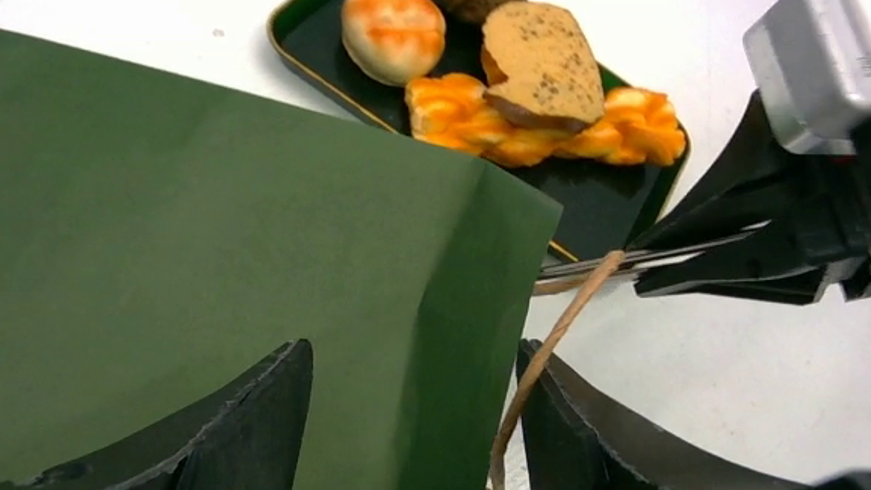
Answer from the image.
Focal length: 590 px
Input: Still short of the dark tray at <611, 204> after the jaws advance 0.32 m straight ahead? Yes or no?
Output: no
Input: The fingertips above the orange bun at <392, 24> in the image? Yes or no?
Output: no
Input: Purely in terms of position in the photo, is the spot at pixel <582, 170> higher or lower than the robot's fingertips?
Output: higher
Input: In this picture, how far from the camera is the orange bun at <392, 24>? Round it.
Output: 0.41 m
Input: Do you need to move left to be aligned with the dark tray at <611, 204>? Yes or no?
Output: no
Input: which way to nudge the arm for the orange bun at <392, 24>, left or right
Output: left
